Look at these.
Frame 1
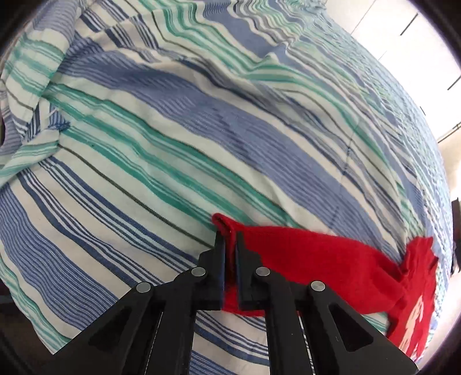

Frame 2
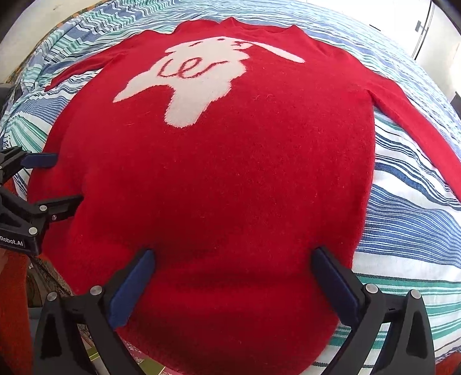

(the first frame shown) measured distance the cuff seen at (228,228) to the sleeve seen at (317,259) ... 6.8 centimeters
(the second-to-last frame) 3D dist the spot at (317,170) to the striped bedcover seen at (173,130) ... 13.6 centimeters
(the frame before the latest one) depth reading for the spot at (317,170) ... 15.6 centimeters
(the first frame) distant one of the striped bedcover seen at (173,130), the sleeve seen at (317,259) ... the striped bedcover
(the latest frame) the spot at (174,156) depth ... 10.6 centimeters
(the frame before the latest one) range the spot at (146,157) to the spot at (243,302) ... 11.8 centimeters
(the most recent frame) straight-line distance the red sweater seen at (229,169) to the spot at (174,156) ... 3.4 centimeters
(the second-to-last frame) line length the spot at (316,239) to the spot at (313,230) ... 2.2 centimeters
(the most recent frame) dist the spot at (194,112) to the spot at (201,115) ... 0.5 centimeters
